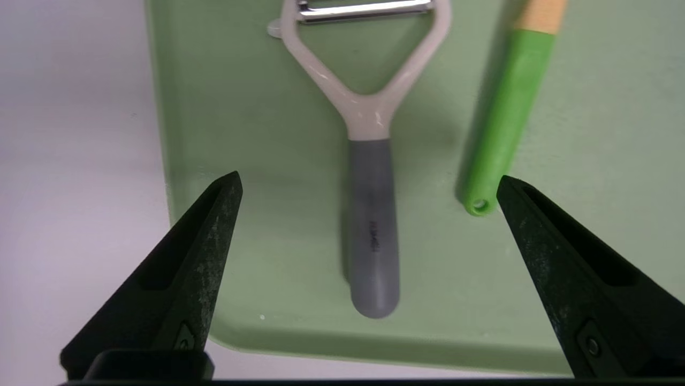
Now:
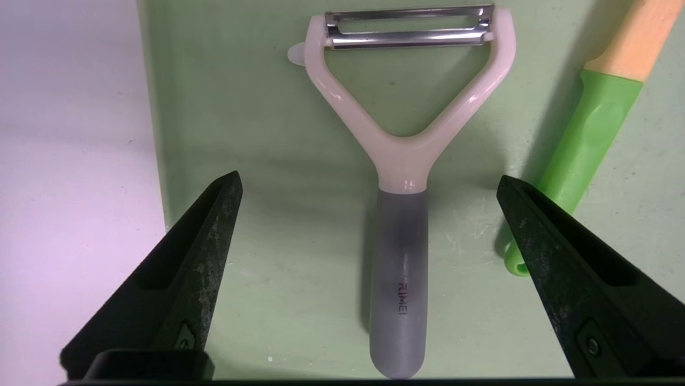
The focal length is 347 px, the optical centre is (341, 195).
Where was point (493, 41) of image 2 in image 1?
[434, 8]
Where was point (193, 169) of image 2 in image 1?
[189, 135]
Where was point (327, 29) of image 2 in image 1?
[299, 6]
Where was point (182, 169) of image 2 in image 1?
[179, 136]
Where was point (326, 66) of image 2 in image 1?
[300, 36]
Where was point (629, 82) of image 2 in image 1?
[543, 35]
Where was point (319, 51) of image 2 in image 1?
[293, 23]
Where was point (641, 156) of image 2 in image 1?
[568, 103]
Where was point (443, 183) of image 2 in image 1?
[405, 136]
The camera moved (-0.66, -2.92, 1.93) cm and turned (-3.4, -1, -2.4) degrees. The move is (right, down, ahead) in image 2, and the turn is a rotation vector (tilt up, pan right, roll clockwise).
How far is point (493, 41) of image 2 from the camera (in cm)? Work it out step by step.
Same point in image 1: (434, 8)
Lens distortion: small
With the camera's turn undone = (434, 8) rotated by (3.4, 1, 2.4) degrees = (452, -16)
Disparity in y = -16 − 41 = -57 px
Pixels from centre = -16 − 195 = -211 px
Depth = (focal length × move down − pixels from centre × move ahead) ÷ disparity = (347 × (-2.92) − (-211) × 1.93) ÷ (-57) = (-1013.24 − (-407.23)) ÷ (-57) = -606.01 ÷ (-57) = 10.6 cm
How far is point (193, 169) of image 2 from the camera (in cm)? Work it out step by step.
Same point in image 1: (189, 135)
Lens distortion: small
With the camera's turn undone = (189, 135) rotated by (3.4, 1, 2.4) degrees = (197, 108)
Disparity in y = 108 − 169 = -61 px
Pixels from centre = 108 − 195 = -87 px
Depth = (focal length × move down − pixels from centre × move ahead) ÷ disparity = (347 × (-2.92) − (-87) × 1.93) ÷ (-61) = (-1013.24 − (-167.91)) ÷ (-61) = -845.33 ÷ (-61) = 13.9 cm
